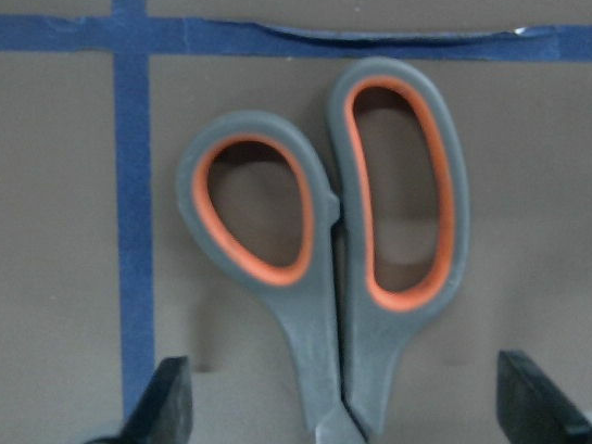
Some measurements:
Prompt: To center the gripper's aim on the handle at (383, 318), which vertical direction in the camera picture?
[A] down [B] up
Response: [B] up

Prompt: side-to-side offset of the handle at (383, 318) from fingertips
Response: Right 0.011 metres.

